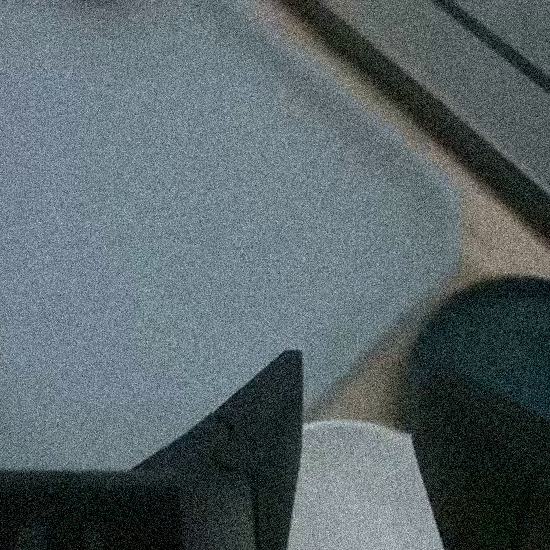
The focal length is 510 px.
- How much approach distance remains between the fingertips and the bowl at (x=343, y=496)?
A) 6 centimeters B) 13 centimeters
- B) 13 centimeters
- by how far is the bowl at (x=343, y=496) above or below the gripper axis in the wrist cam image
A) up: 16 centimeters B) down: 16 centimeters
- B) down: 16 centimeters
